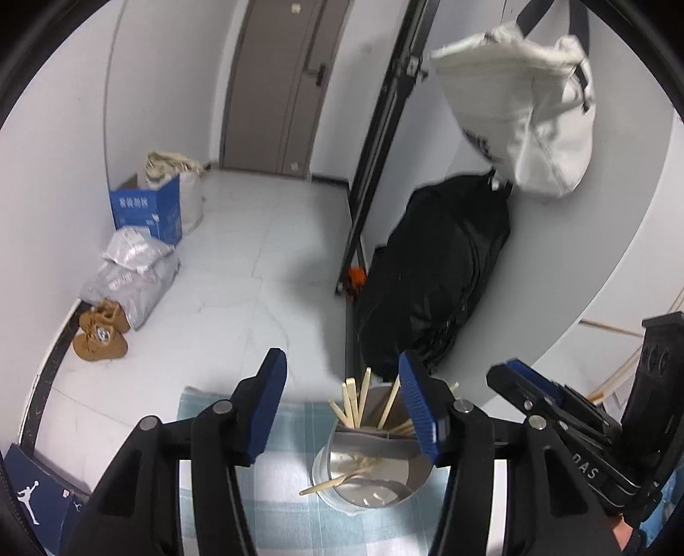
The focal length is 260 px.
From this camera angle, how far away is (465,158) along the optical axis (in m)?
0.530

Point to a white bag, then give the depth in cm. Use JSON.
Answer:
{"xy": [526, 111], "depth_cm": 18.2}

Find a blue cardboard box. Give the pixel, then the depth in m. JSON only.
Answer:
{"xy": [148, 208], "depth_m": 0.867}

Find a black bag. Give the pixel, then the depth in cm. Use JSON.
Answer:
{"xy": [432, 278], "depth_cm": 40.5}

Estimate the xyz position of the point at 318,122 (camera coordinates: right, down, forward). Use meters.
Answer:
(-0.196, -1.435, 1.893)

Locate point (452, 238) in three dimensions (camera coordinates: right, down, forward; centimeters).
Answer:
(17.0, -8.2, 37.3)

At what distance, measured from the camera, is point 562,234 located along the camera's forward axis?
27.5 cm

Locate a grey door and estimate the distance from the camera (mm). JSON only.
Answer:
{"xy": [282, 86], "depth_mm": 1641}

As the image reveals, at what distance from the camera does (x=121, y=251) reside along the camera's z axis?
816mm

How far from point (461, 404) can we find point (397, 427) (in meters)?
0.196

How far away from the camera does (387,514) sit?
0.863 ft

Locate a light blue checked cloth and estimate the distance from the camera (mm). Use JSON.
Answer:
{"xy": [274, 505], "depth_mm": 248}

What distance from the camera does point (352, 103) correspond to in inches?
70.18

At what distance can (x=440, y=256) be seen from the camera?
0.392 meters

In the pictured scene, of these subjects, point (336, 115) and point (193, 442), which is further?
point (336, 115)

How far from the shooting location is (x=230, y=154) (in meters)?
2.019

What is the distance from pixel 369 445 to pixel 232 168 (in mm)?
2518

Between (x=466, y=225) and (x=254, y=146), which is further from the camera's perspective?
(x=254, y=146)

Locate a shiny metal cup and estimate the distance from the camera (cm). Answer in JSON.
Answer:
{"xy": [372, 475], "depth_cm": 22.4}

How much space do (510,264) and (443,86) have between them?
307 mm

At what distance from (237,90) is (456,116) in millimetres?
2216

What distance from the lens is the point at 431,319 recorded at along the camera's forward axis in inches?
17.00

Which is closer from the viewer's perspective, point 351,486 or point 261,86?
point 351,486
